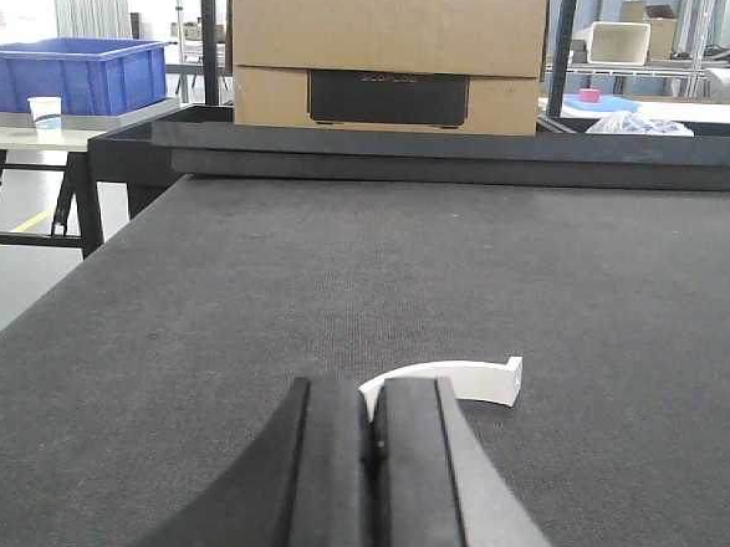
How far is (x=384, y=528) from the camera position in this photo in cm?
7.4

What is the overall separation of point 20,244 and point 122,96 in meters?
0.410

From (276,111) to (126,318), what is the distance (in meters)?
0.496

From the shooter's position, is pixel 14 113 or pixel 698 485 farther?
pixel 14 113

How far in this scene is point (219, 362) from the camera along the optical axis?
438 millimetres

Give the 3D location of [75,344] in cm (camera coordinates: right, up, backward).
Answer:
(-21.4, -5.2, -45.7)

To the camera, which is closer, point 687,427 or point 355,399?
point 355,399

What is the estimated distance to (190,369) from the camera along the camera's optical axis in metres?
0.428

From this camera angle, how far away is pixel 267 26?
86.7 centimetres

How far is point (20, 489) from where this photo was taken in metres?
0.319

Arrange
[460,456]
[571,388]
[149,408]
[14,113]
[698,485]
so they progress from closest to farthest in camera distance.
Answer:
[460,456], [698,485], [149,408], [571,388], [14,113]

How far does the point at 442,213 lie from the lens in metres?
0.794

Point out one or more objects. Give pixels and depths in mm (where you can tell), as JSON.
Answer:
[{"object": "crumpled clear bag", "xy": [642, 122]}, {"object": "large cardboard box", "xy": [387, 29], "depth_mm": 872}, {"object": "side table", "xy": [81, 137], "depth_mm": 1300}, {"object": "white cup", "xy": [45, 111], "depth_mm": 1314}, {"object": "black panel", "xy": [387, 97], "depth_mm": 905}]

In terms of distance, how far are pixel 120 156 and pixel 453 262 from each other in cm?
88.5

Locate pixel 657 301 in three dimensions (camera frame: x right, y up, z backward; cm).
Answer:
(26.2, -2.5, -56.0)

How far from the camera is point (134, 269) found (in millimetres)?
598

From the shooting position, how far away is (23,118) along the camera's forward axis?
1365 mm

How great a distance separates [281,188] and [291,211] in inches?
4.36
